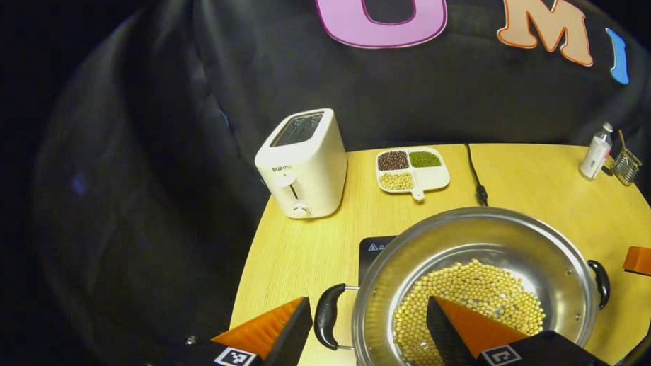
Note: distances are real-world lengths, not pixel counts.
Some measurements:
1. What's the distance between the spot at pixel (247, 194) and the spot at pixel (268, 95)? Tell me briefly.
Just about 13.9 in.
2. What's the distance between the spot at pixel (173, 201) and the spot at pixel (287, 300)? Tell me briefly.
Just about 16.1 in.
3. What's the distance between the spot at pixel (511, 170) and the spot at pixel (244, 318)? Tell me briefly.
Just about 26.1 in.
